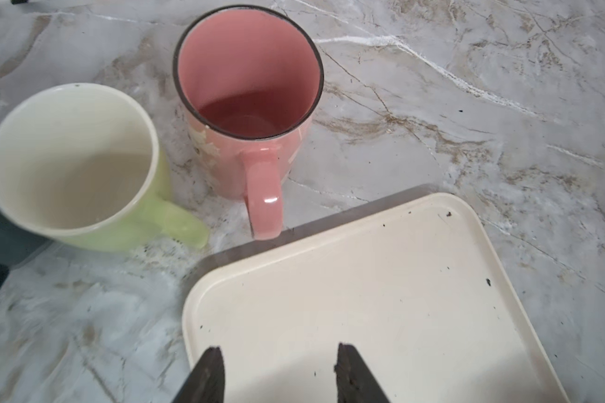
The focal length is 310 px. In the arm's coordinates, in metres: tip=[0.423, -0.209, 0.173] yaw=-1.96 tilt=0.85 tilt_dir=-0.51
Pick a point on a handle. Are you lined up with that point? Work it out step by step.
Handle: at (262, 172)
Spot straight below the gripper: (251, 340)
Offset right in the picture: about -0.003 m
Offset up in the picture: about 0.082 m
Picture right, in the arm's axes = (cos(yaw), sin(yaw)) = (cos(-1.96), sin(-1.96)) = (-0.379, -0.925)
Picture up, in the arm's axes = (-sin(yaw), cos(yaw)) = (0.925, -0.379)
Move = offset right * picture right + offset up * picture up = -0.003 * (-0.379, -0.925) + 0.082 * (0.925, -0.379) = (0.077, -0.028) m
New position = tip + move = (0.423, -0.209) + (0.077, -0.028) = (0.500, -0.237) m
Length of the move = sqrt(0.077^2 + (-0.028)^2) = 0.082 m
Lined up (within 0.02 m)? 0.082 >= 0.02, so no
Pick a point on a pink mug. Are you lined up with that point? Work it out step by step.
Pink mug: at (247, 58)
Spot straight below the gripper: (251, 340)
Offset right in the picture: about -0.014 m
Offset up in the picture: about 0.171 m
Picture right, in the arm's axes = (cos(yaw), sin(yaw)) = (cos(-1.96), sin(-1.96)) = (-0.379, -0.925)
Picture up, in the arm's axes = (-sin(yaw), cos(yaw)) = (0.925, -0.379)
Move = offset right * picture right + offset up * picture up = -0.014 * (-0.379, -0.925) + 0.171 * (0.925, -0.379) = (0.163, -0.052) m
New position = tip + move = (0.423, -0.209) + (0.163, -0.052) = (0.586, -0.261) m
Length of the move = sqrt(0.163^2 + (-0.052)^2) = 0.171 m
Lined up (within 0.02 m)? 0.171 >= 0.02, so no
